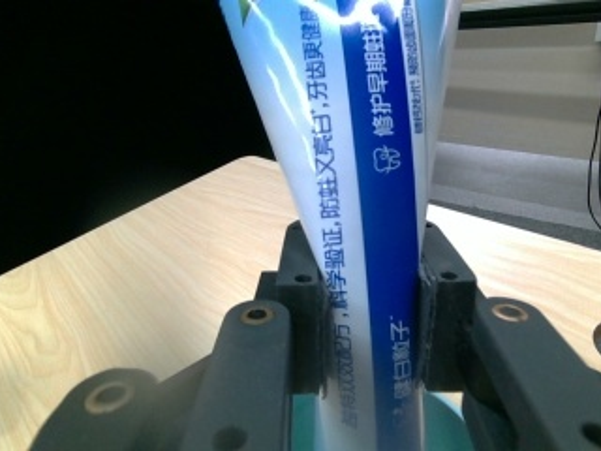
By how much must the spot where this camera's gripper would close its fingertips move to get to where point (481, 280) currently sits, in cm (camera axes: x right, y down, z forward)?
(12.9, 3.8, 20.4)

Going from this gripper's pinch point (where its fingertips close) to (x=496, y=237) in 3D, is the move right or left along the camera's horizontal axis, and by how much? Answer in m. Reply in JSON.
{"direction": "right", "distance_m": 0.161}

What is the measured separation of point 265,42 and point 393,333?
0.205ft

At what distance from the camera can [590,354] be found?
0.24m

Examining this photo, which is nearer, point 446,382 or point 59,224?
point 446,382

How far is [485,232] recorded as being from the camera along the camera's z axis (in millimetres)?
366

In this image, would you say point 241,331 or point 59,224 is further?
point 59,224

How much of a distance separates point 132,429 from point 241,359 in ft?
0.05

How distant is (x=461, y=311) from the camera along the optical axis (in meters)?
0.08

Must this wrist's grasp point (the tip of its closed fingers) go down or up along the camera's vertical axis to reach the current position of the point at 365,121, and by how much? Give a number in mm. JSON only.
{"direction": "up", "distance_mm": 26}

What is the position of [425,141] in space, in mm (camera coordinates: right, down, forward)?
(24, -16, 78)

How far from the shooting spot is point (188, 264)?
434 millimetres

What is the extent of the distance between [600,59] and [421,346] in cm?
139.0

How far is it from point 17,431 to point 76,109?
3.098ft

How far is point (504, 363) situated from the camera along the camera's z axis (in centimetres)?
5.7

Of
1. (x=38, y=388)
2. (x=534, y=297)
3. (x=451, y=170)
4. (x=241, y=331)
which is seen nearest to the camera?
(x=241, y=331)

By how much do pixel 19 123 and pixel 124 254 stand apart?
739mm

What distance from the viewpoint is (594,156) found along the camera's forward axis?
1.24 meters

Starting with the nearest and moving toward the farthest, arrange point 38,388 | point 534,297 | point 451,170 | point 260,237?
point 534,297, point 38,388, point 260,237, point 451,170

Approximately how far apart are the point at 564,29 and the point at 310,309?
55.40 inches

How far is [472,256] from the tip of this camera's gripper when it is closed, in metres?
0.27

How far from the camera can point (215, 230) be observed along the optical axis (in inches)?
19.08

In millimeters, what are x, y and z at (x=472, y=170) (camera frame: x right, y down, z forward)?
(721, -232, 1670)

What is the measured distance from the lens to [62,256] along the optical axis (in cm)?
51.2

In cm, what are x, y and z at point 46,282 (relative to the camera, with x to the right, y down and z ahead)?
(-28.2, 6.4, 46.8)

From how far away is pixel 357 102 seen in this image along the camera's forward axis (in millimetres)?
74
